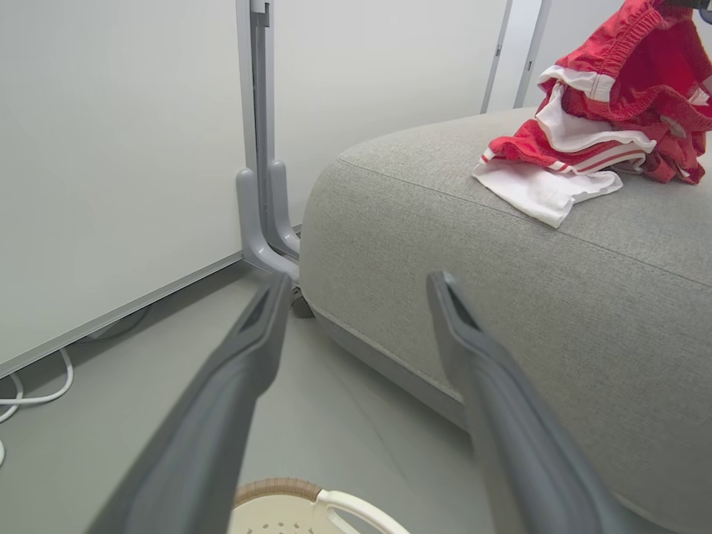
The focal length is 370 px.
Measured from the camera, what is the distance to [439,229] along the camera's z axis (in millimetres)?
360

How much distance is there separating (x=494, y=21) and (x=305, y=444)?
140.5 cm

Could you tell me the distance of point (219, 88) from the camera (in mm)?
553

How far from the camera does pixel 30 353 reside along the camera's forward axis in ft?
1.581

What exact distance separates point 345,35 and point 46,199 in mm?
596

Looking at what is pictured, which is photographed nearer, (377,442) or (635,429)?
(635,429)

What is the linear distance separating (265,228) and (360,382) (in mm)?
382

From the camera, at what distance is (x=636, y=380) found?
275 mm

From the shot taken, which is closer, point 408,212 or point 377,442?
point 408,212

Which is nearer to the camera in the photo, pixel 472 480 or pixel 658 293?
pixel 658 293

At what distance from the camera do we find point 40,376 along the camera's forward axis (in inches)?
21.06

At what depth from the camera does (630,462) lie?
30.0cm

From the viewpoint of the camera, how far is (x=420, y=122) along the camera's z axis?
108.2 centimetres

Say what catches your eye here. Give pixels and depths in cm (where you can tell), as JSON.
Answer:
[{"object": "white cable", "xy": [1, 452]}, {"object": "clothing", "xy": [607, 134], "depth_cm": 32.1}, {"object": "grey post", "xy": [265, 185], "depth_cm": 71.9}, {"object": "seat", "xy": [637, 311], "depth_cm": 26.9}]

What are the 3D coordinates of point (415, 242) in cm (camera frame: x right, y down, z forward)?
(6.4, -2.6, 37.8)

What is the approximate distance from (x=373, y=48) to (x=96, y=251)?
26.76 inches

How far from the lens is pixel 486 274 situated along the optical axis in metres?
0.335

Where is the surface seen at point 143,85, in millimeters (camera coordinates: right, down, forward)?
(-278, -238, 468)
